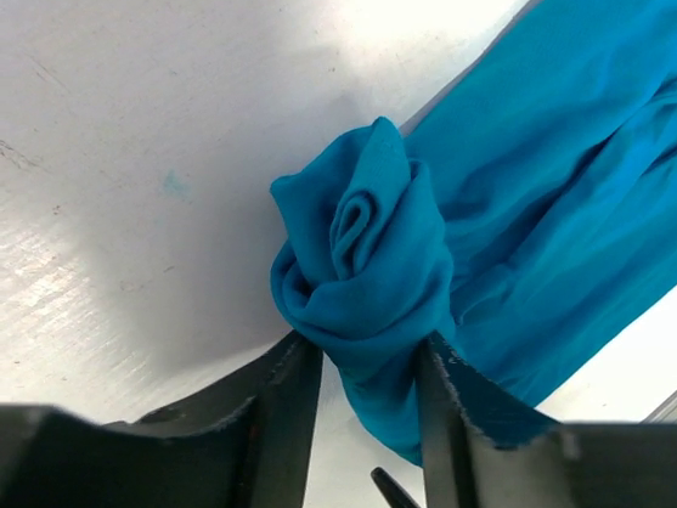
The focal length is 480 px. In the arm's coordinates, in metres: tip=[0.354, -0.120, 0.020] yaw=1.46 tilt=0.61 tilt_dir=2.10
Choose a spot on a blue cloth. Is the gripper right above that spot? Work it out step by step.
Blue cloth: at (601, 154)
Going straight down, the gripper lands at: (368, 330)
Gap right in the image ~ 0.092 m
Gap up in the image ~ 0.043 m
Image right, in the arm's axes = (cos(yaw), sin(yaw)) = (cos(1.46), sin(1.46)) = (0.111, 0.994)
Image up, in the arm's axes = (-sin(yaw), cos(yaw)) = (-0.994, 0.111)
Move = gap right * image right + gap up * image up = 0.092 * (0.111, 0.994) + 0.043 * (-0.994, 0.111) = (-0.033, 0.096) m
New position = tip + move = (0.354, -0.120) + (-0.033, 0.096) = (0.321, -0.024) m
Distance to move = sqrt((-0.033)**2 + 0.096**2) = 0.102 m
Lined up (within 0.02 m)? 0.102 >= 0.02, so no
